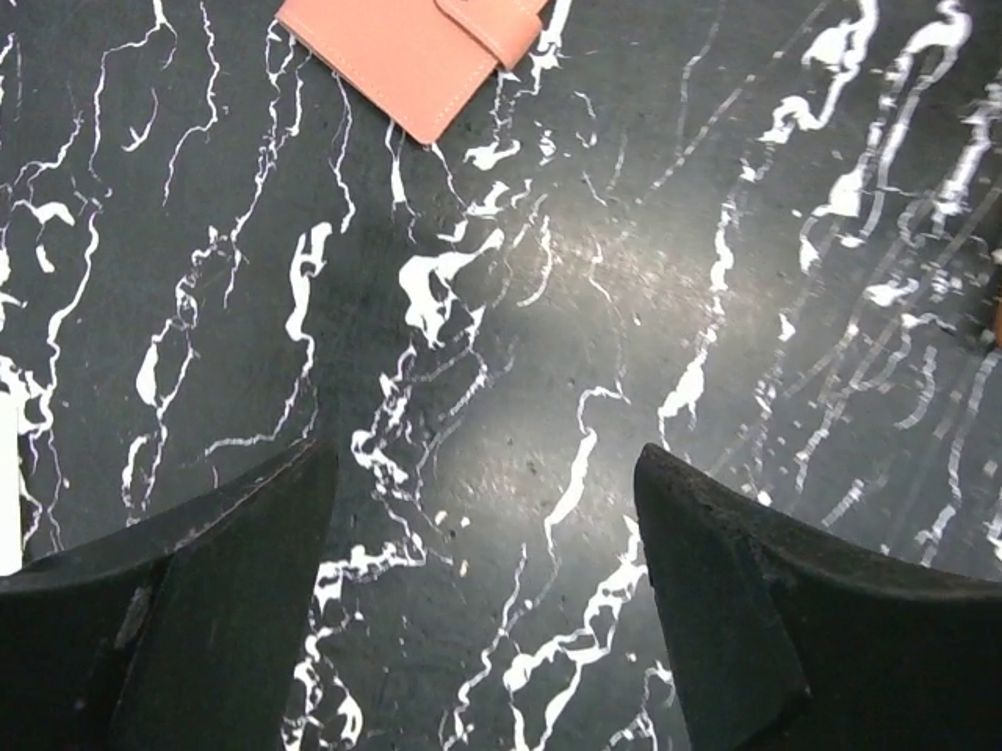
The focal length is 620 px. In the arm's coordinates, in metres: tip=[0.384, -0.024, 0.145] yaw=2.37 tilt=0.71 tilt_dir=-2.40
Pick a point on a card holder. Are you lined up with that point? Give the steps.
Card holder: pixel (418, 55)
Going straight down, the gripper lands at: (472, 375)
Gap right in the picture ≈ -0.021 m
Gap up in the picture ≈ 0.128 m
Picture right, in the arm's axes = (cos(yaw), sin(yaw)) = (cos(2.37), sin(2.37)) = (-0.717, 0.697)
Picture up, in the arm's axes = (-sin(yaw), cos(yaw)) = (-0.697, -0.717)
Move = gap right * picture right + gap up * picture up = -0.021 * (-0.717, 0.697) + 0.128 * (-0.697, -0.717) = (-0.074, -0.106) m
Target = tip + move = (0.384, -0.024) + (-0.074, -0.106) = (0.310, -0.130) m
Distance to move = sqrt((-0.074)^2 + (-0.106)^2) = 0.129 m
Lined up (within 0.02 m)? 0.129 >= 0.02, so no
